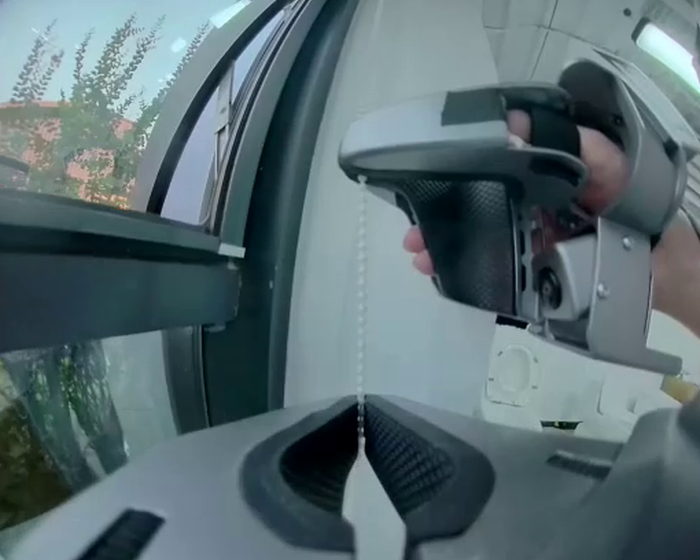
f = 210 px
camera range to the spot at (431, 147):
0.082m
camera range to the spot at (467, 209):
0.109m
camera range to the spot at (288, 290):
0.242m
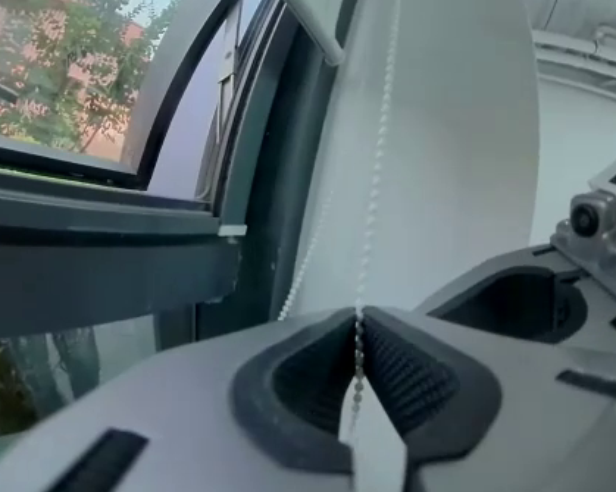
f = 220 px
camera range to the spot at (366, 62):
0.197m
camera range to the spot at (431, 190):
0.179m
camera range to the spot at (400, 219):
0.199m
